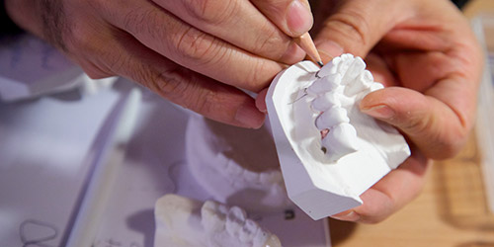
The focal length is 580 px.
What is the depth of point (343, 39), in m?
0.269
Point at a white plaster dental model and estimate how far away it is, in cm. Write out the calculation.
Pixel: (329, 135)
Opposite edges: (311, 62), (345, 208)
Span in pixels = √((345 − 311)² + (208 − 62)²) = 150 px
Actual span ≈ 5.8 cm
Depth = focal length × actual span / span in pixels = 580 × 5.8 / 150 = 22.4 cm
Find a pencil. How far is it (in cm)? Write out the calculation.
Pixel: (309, 47)
Opposite edges: (300, 36), (322, 65)
Span in pixels = √((322 − 300)² + (65 − 36)²) = 36 px
Actual span ≈ 1.5 cm
Depth = focal length × actual span / span in pixels = 580 × 1.5 / 36 = 24.2 cm
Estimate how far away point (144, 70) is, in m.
0.264
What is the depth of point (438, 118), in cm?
27.4
